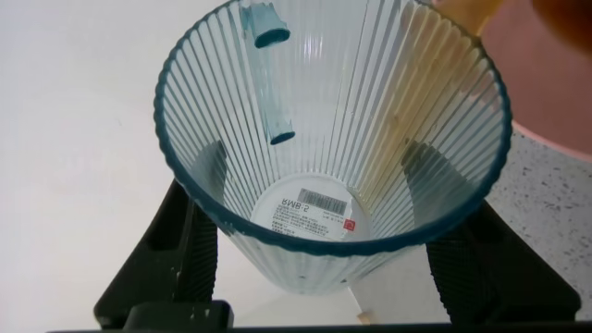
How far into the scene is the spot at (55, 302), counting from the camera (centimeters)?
The range from the camera to the spot at (55, 302) is 51.5 centimeters.
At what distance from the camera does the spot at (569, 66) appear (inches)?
The camera sees the spot at (569, 66) at a depth of 5.2 inches.
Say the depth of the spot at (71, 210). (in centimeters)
The camera is separated from the spot at (71, 210) by 40.2 centimeters.
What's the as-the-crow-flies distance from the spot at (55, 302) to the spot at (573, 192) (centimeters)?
Taking depth into account, the spot at (55, 302) and the spot at (573, 192) are 71.0 centimeters apart.
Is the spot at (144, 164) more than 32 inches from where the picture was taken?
no
